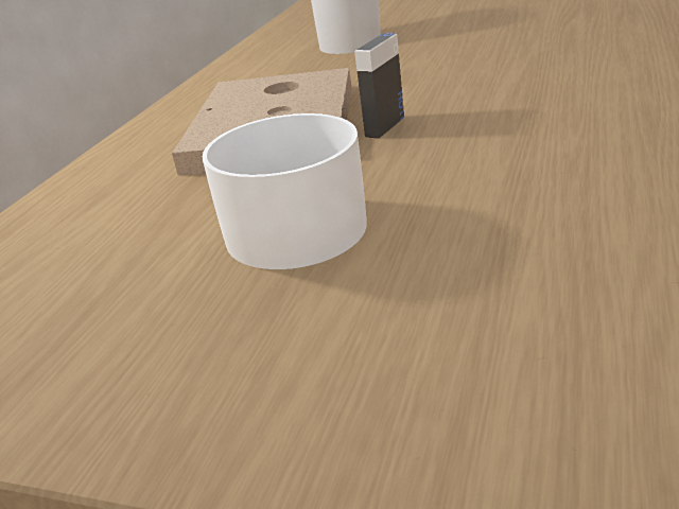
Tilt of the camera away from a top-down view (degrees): 59 degrees
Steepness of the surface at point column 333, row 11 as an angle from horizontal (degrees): 88 degrees
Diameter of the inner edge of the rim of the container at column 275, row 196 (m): 0.08m
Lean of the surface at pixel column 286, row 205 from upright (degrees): 0 degrees
